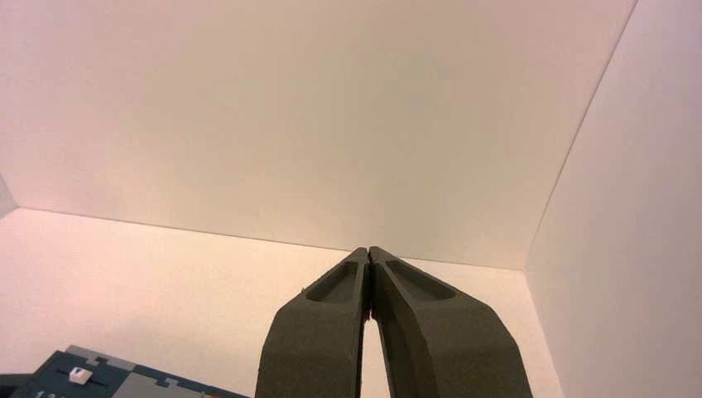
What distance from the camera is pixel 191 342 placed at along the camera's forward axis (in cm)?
54.5

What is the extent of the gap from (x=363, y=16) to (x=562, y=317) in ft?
1.809

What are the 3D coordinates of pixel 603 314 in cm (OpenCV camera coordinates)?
(34.0, 15.8, 46.7)

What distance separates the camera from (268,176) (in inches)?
26.01

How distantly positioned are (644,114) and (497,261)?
0.347 m

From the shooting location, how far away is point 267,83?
572 millimetres

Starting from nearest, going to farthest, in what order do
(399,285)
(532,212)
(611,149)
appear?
(399,285) < (611,149) < (532,212)

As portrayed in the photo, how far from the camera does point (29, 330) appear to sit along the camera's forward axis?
21.74 inches

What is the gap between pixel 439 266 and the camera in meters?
0.691

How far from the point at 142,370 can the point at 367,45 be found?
0.525 m

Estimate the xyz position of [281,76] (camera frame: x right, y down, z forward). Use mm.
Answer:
(-108, -192, 563)

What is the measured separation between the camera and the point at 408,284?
0.327ft

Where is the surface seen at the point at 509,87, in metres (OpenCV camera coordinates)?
(0.239, -0.163, 0.524)

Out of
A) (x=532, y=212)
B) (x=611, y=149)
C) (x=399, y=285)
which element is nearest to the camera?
(x=399, y=285)

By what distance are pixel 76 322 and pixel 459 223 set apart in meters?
0.669

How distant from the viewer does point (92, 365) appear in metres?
0.423

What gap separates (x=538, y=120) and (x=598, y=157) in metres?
0.097

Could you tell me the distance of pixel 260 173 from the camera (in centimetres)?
66.1

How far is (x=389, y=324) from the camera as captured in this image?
11.0 centimetres

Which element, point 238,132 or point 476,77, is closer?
point 476,77

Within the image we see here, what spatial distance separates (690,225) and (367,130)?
1.368 ft

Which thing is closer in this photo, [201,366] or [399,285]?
[399,285]

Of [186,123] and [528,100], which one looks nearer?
[528,100]
